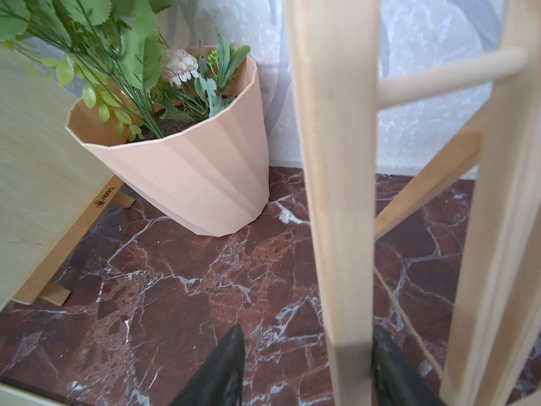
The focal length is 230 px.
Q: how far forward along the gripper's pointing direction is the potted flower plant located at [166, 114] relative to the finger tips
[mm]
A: 218 millimeters
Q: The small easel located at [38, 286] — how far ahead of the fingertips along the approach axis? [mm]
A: 141 millimeters
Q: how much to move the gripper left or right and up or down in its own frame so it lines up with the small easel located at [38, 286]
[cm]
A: 32.7 centimeters to the left and 11.9 centimeters down
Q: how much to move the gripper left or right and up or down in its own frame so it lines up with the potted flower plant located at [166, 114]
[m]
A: 0.163 meters to the left and 0.057 meters up
